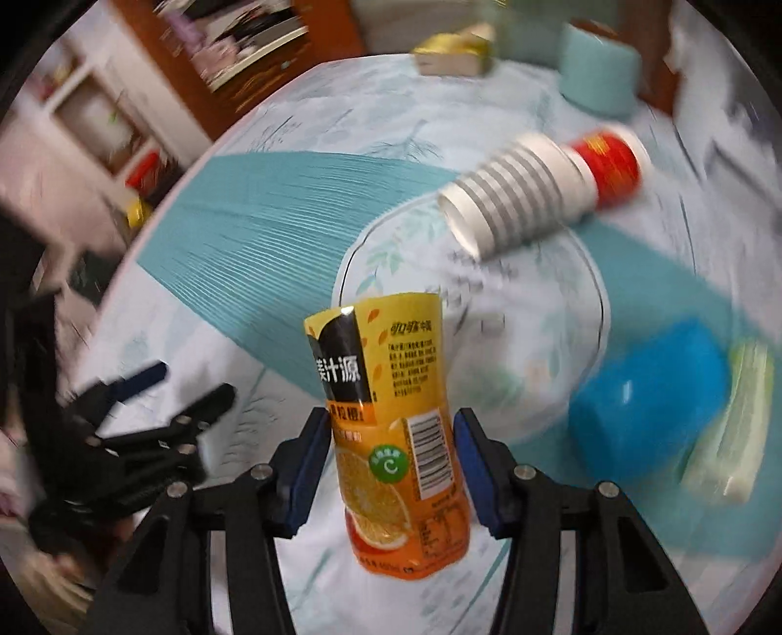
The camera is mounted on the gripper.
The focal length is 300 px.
How much is the width of the orange juice cup at (379, 351)? Measure in cm. Number only.
4.5
I need the actual distance from the blue plastic cup at (628, 391) to the orange juice cup at (379, 351), not the on-screen one. Measure in cm. Number only.
12.0
How far away from the viewer does the blue plastic cup at (628, 391) sit? Measure in cm. Number only.
10.9
